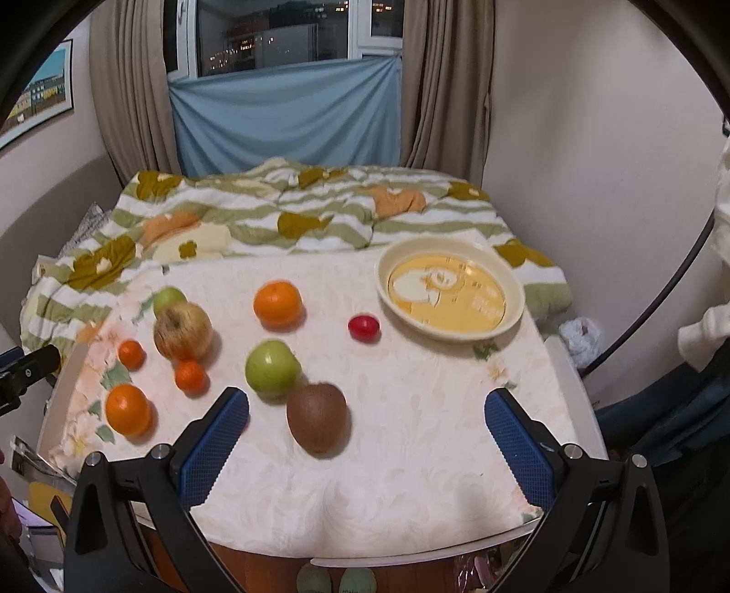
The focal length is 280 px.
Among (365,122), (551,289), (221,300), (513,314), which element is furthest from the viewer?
(365,122)

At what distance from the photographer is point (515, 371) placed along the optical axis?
0.933ft

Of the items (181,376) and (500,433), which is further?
(181,376)

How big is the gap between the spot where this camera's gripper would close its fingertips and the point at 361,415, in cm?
13.9

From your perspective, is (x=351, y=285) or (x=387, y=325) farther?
(x=351, y=285)

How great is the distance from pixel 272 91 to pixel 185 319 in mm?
1480

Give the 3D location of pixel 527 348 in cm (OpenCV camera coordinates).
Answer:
(19.6, 4.4, 30.0)

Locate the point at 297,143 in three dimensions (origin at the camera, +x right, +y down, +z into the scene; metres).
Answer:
(-0.384, -0.948, 1.333)

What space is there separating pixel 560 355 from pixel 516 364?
0.055 metres

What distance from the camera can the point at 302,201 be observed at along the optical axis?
3.236 ft

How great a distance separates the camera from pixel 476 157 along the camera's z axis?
3.962 ft

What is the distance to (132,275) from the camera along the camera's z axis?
0.689 m

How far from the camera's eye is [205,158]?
4.221 feet

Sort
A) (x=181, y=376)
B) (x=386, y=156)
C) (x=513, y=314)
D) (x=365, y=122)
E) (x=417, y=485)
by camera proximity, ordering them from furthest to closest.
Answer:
(x=386, y=156) > (x=365, y=122) > (x=513, y=314) > (x=181, y=376) > (x=417, y=485)

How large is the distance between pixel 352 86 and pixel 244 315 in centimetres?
143.7

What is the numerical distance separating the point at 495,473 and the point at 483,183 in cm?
144.0

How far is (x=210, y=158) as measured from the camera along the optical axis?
1293 mm

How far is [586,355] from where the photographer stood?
0.618 m

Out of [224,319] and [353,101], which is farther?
[353,101]

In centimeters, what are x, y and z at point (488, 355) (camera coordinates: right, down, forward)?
(14.3, 5.1, 30.2)

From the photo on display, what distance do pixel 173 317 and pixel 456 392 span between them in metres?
0.315

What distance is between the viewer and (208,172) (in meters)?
1.349

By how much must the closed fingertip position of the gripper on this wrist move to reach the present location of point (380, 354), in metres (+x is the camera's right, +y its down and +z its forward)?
(0.015, 0.010, 0.175)

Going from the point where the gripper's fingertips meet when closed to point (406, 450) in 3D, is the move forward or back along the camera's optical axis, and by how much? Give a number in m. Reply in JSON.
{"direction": "forward", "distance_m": 0.100}

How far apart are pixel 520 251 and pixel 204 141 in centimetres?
168.0

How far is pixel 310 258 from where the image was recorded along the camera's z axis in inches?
16.61

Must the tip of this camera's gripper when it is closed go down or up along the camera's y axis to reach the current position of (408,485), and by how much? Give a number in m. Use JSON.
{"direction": "down", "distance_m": 0.112}
